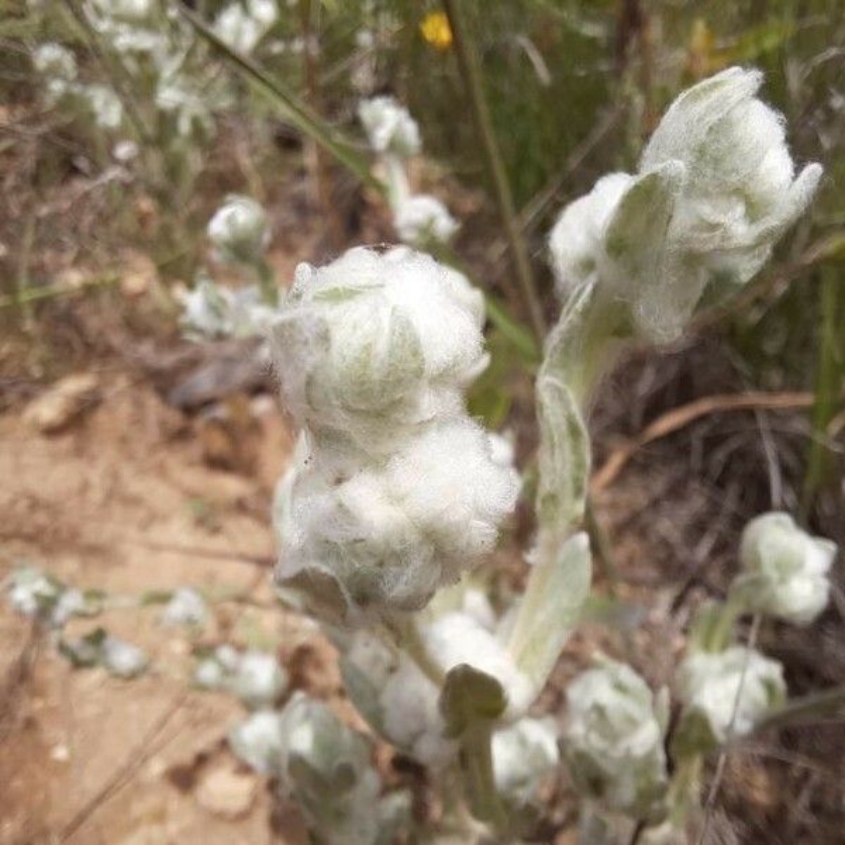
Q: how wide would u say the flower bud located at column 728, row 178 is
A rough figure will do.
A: 1 centimetre
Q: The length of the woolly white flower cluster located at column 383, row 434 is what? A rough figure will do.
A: 2 centimetres
